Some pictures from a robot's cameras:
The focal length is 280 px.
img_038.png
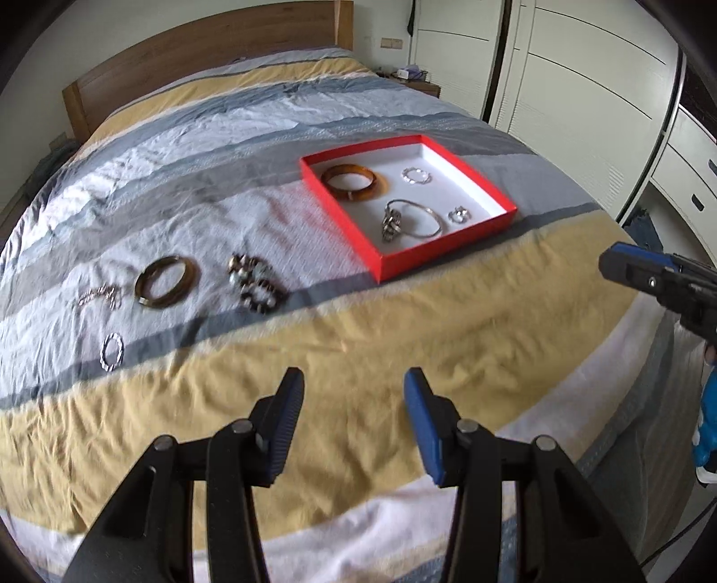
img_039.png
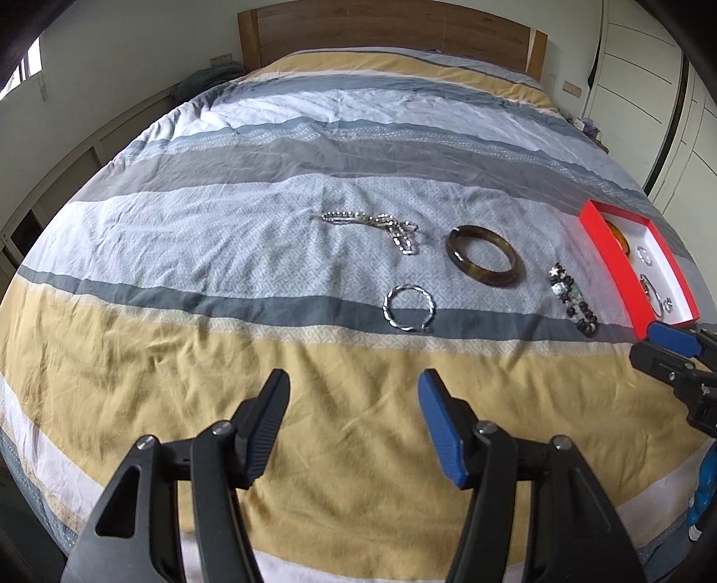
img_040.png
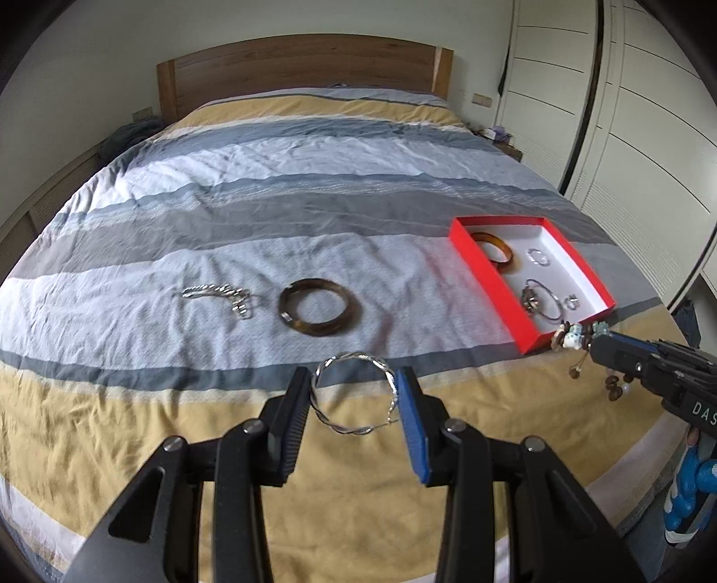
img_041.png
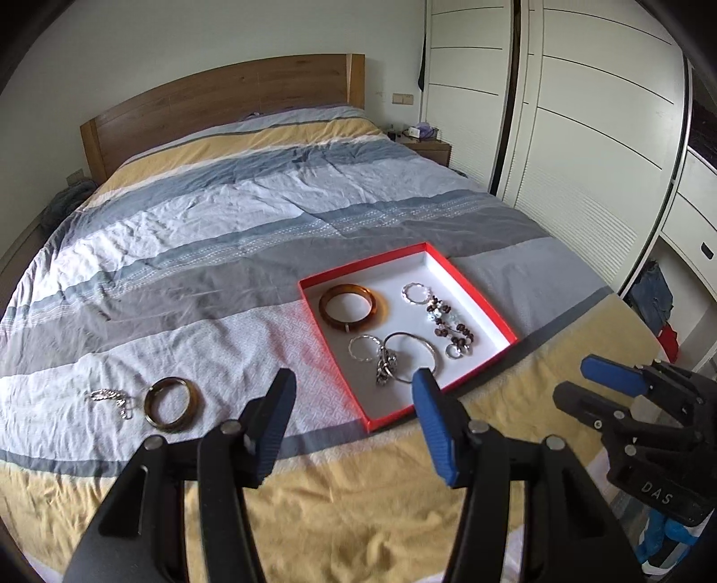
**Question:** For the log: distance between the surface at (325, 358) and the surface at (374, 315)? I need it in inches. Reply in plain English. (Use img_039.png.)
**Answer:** Roughly 1.9 inches in a straight line.

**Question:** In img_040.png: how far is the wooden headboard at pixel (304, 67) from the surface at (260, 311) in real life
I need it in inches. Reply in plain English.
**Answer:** My estimate is 65.0 inches.

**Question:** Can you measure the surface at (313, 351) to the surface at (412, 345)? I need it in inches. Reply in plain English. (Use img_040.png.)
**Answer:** Straight line: 3.7 inches.

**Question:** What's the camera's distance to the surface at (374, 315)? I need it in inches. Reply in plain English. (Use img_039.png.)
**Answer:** 8.1 inches.

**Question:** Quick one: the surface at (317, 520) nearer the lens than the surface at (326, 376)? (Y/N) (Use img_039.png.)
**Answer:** Y

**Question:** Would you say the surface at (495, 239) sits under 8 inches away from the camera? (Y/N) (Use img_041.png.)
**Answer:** N

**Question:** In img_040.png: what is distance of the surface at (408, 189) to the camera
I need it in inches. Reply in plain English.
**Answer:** Approximately 19.6 inches.

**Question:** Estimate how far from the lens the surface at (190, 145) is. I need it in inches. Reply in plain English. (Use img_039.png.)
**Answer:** About 17.0 inches from the camera.

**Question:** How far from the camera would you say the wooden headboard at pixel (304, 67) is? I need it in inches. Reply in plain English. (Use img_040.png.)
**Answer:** It's about 45.5 inches away.

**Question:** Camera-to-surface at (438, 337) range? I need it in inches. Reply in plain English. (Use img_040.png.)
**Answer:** Roughly 10.5 inches from the viewpoint.

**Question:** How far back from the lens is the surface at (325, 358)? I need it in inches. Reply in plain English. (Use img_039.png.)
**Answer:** 7.3 inches.

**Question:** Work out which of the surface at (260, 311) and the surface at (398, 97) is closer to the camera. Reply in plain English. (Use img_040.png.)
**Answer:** I'd say the surface at (260, 311).

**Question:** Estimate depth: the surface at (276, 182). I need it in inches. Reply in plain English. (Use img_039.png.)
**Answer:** The surface at (276, 182) sits about 12.4 inches away.

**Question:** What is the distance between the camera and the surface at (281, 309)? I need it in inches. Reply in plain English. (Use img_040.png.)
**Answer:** About 10.5 inches.

